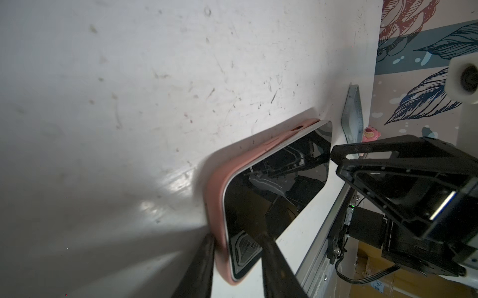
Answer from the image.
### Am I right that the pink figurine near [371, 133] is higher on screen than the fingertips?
yes

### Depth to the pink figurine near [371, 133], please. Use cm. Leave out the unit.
38.1

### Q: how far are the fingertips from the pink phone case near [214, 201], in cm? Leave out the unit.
2.8

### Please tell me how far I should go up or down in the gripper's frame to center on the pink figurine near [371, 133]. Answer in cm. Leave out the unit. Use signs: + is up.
-6.1

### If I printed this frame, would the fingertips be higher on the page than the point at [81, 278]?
yes

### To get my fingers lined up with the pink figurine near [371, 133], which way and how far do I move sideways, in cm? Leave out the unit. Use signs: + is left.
-30.8

